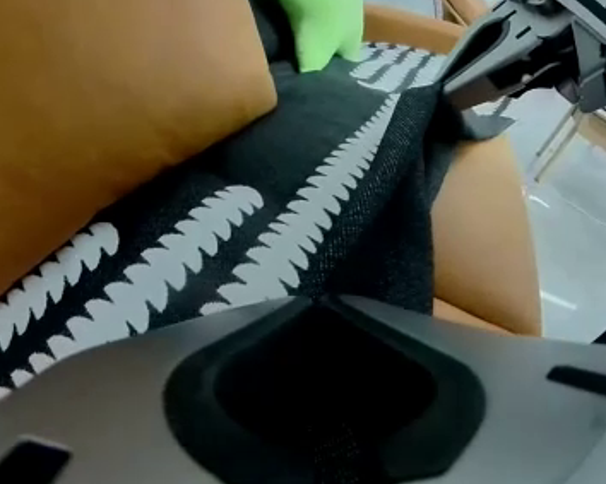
How much extra distance from the camera does the spot at (303, 9) have compared with the spot at (360, 142)?

0.061 meters

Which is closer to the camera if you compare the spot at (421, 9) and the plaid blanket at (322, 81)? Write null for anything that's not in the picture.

null

Judging from the image, how far is the spot at (86, 94) from the spot at (110, 144)?

0.040 meters

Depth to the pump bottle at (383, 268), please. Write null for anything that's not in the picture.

null

Measure the straight-line distance from the dark blanket at (279, 214) to the spot at (88, 149). Write null for anything that's not in the picture.

0.161 meters

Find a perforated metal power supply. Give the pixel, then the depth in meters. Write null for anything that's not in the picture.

null

